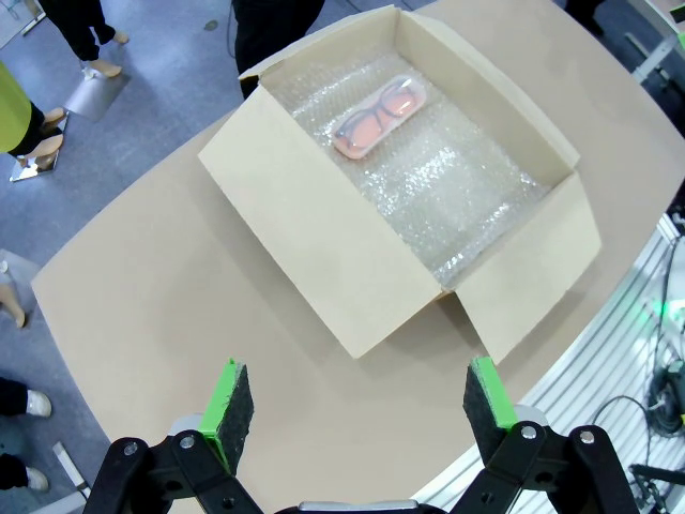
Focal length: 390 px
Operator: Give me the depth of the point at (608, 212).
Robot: The camera is 538 millimeters from the point at (608, 212).
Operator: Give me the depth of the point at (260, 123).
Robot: The camera is 457 millimeters from the point at (260, 123).
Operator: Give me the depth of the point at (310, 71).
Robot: The camera is 516 millimeters from the point at (310, 71).
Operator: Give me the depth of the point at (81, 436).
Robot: The camera is 1257 millimeters from the point at (81, 436).
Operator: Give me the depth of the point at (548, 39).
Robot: The camera is 623 millimeters from the point at (548, 39).
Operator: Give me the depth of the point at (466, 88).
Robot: The camera is 519 millimeters from the point at (466, 88).
